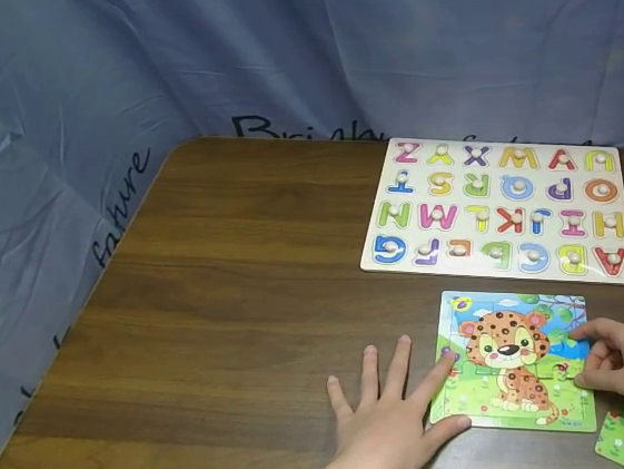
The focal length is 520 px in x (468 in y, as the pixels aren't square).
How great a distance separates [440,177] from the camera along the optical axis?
2.072ft

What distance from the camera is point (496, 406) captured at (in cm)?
45.2

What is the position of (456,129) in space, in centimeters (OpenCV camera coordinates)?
(18.3, -15.1, 65.5)

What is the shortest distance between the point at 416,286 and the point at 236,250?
21.8cm

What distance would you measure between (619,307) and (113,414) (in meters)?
0.495

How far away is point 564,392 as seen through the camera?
0.440 m

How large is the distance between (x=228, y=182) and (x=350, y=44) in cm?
25.9

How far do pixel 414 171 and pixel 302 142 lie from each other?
0.167 meters

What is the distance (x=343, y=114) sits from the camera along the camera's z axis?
691 millimetres

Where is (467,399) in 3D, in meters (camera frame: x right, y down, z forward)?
(0.140, 0.169, 0.465)

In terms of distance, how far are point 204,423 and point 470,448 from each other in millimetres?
242

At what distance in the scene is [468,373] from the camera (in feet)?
1.570

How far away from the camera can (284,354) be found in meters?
0.545

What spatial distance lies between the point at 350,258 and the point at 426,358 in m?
0.158

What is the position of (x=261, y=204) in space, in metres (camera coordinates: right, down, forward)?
(-0.057, -0.040, 0.679)

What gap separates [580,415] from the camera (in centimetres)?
42.6

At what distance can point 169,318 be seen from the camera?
23.78 inches

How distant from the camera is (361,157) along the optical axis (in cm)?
68.5
